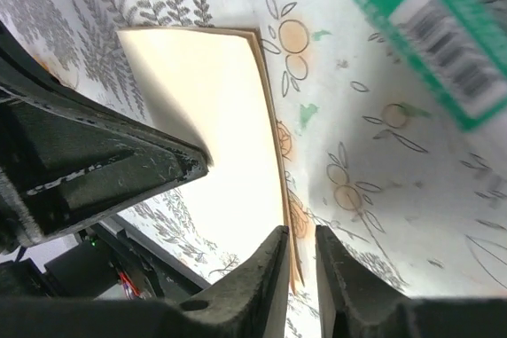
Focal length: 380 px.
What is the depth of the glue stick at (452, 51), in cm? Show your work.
Actual size ≈ 2.1 cm
Edge pixels: (421, 77), (492, 20)
Apparent size = √((492 − 421)² + (77 − 20)²) = 91 px
Distance from the camera = focal length × actual size / apparent size = 380 × 2.1 / 91 = 8.8 cm
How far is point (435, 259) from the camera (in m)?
0.132
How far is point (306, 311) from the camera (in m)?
0.215
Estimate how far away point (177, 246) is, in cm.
30.3
